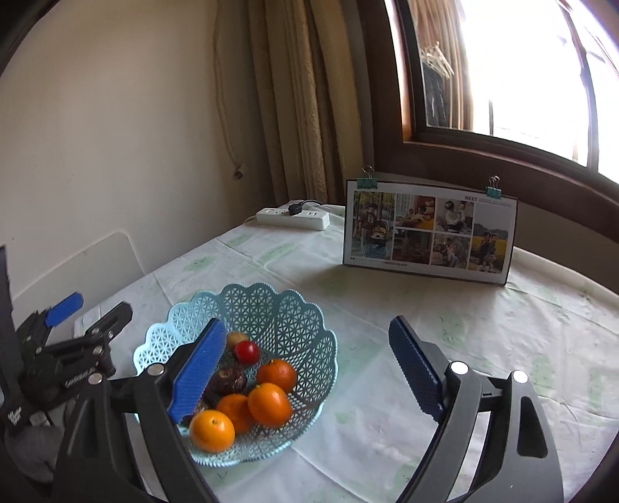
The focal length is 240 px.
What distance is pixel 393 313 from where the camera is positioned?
29.3 centimetres

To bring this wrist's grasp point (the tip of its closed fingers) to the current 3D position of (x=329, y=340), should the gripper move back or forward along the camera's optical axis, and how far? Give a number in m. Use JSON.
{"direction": "forward", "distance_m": 0.081}

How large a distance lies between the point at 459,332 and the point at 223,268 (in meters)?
0.407

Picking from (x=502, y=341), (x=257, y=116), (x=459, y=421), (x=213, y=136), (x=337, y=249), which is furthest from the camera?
(x=257, y=116)

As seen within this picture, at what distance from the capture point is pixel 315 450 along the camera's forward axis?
0.158 meters

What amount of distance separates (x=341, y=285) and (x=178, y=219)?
25.23 inches

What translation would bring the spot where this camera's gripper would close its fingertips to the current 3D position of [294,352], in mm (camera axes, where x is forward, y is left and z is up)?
(118, 15, -70)

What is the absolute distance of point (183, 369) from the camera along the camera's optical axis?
7.1 centimetres

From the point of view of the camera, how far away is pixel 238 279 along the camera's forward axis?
1.313ft

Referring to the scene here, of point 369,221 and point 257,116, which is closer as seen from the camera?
point 369,221

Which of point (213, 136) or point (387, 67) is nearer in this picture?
point (387, 67)

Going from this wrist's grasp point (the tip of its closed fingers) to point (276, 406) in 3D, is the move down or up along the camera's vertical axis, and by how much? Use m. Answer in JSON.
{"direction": "down", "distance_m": 0.083}

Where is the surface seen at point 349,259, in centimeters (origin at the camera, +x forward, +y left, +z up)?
(39.8, -7.2, -0.6)

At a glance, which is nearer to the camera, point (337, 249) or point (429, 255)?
point (429, 255)

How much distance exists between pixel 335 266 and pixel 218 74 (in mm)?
800

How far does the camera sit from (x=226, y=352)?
26.2 cm

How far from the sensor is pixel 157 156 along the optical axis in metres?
0.610

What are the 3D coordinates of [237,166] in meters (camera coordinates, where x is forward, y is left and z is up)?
(0.831, 0.262, 0.336)

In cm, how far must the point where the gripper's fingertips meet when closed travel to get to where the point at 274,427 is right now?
11.5

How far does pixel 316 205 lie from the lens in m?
0.633

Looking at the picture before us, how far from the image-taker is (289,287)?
368 mm

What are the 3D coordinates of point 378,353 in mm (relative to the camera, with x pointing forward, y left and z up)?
(244, -81, -110)

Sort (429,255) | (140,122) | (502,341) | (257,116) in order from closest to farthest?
1. (502,341)
2. (429,255)
3. (140,122)
4. (257,116)

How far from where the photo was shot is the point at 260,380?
0.202 m

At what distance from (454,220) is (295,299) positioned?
265 millimetres

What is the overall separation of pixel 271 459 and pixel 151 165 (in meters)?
0.801

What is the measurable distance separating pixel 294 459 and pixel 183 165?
0.827 m
